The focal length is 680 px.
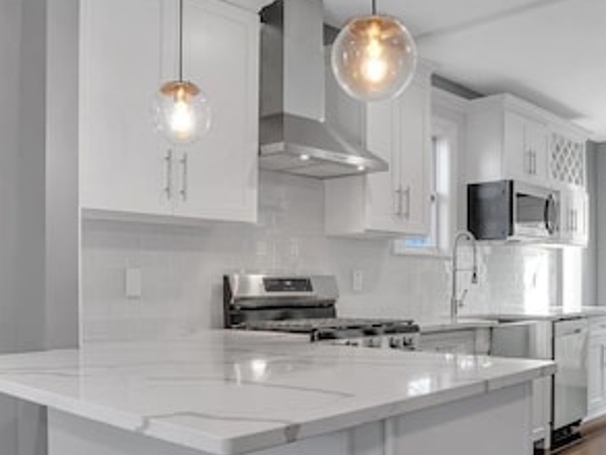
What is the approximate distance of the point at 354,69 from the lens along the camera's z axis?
2.02m

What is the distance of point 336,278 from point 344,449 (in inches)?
111

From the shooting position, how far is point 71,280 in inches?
98.4

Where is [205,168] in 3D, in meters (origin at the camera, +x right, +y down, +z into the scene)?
(-0.42, -0.25, 3.06)

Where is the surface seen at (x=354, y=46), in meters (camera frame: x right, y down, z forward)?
(0.15, -0.52, 2.00)

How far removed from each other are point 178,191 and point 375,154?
4.65ft

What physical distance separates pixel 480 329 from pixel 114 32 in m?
2.63

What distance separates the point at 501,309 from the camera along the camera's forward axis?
557 cm

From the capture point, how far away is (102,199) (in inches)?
106

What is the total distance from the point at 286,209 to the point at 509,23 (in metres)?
1.70

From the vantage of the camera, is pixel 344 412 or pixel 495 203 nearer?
pixel 344 412

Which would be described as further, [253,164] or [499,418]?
[253,164]

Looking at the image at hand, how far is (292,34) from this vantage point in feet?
11.3

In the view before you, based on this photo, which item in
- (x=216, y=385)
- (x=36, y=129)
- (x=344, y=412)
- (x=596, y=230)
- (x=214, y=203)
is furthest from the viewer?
(x=596, y=230)

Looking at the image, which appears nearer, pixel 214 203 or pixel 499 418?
pixel 499 418

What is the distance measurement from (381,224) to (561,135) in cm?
273

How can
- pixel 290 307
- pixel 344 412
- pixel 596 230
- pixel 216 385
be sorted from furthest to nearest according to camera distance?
pixel 596 230
pixel 290 307
pixel 216 385
pixel 344 412

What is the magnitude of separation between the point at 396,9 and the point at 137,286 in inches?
82.0

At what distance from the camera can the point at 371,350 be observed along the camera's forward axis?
7.09 ft

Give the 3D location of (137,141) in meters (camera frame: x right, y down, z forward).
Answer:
(-0.66, -0.34, 2.82)

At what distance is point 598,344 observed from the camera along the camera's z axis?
16.7ft

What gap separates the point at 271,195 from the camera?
12.5 ft

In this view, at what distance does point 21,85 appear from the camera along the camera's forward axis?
8.82ft
